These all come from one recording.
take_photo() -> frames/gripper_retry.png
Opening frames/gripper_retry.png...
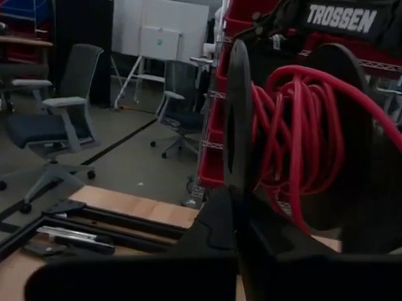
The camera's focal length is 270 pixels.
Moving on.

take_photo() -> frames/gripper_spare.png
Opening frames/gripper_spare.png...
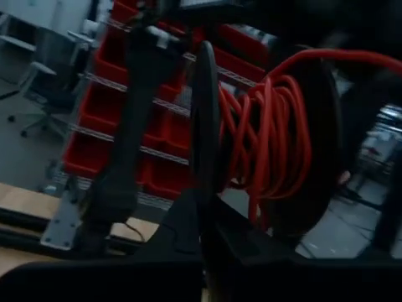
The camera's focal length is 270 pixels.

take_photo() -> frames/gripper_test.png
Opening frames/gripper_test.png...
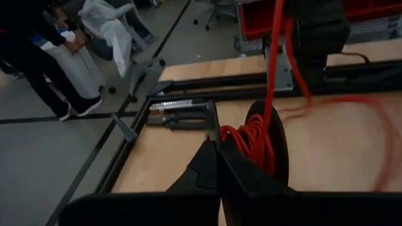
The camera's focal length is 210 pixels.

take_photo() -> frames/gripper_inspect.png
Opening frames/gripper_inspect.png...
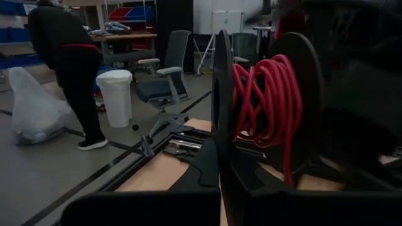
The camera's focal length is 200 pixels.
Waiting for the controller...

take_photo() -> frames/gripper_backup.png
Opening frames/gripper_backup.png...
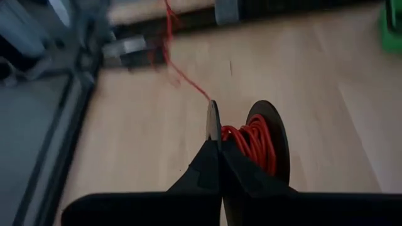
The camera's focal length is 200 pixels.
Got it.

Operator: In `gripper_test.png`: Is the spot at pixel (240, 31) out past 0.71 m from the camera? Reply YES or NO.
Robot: YES
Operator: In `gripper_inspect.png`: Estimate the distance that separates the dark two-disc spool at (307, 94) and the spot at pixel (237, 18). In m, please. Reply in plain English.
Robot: Straight line: 4.83 m.
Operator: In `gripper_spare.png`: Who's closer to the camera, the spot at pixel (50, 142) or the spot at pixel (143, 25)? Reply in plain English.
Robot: Closer: the spot at pixel (143, 25)
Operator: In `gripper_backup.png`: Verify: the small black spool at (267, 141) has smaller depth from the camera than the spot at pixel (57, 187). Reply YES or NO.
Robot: YES
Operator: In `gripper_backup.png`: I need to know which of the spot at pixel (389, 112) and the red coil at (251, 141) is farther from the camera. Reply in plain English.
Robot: The spot at pixel (389, 112).
